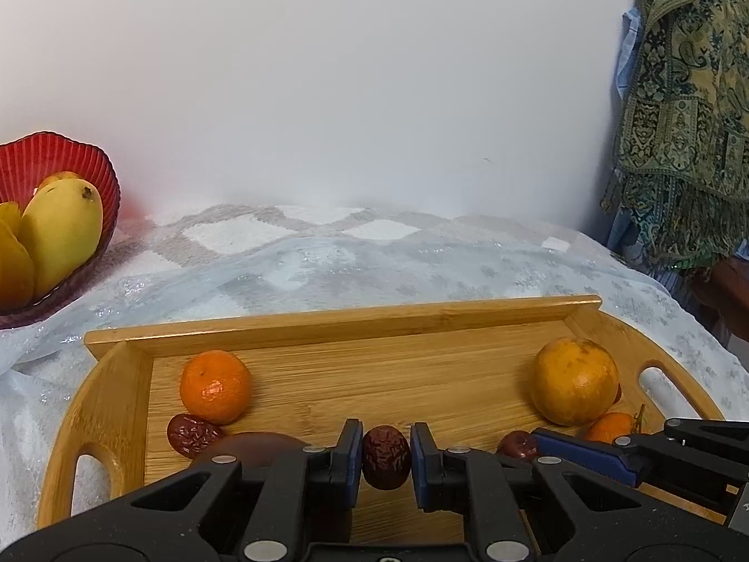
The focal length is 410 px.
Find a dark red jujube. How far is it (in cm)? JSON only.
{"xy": [386, 463], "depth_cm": 12.7}
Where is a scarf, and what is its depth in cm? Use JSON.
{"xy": [707, 111], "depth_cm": 42.0}
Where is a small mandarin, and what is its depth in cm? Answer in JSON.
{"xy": [216, 386], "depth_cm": 17.8}
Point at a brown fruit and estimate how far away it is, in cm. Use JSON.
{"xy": [259, 448], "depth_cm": 13.6}
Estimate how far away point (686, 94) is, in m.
0.429
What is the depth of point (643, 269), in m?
0.540
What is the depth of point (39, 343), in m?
0.193
